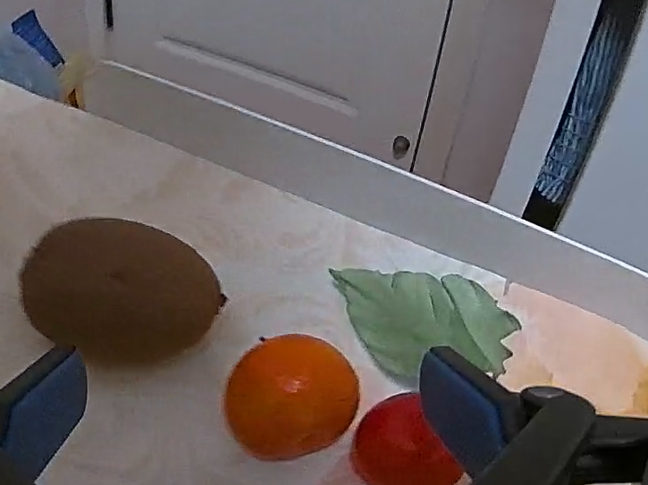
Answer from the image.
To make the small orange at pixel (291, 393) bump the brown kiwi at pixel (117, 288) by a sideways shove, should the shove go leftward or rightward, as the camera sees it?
leftward
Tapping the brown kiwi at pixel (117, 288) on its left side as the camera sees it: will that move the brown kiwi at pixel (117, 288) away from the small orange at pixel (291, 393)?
no
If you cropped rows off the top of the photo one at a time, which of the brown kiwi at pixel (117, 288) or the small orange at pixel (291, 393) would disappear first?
the brown kiwi
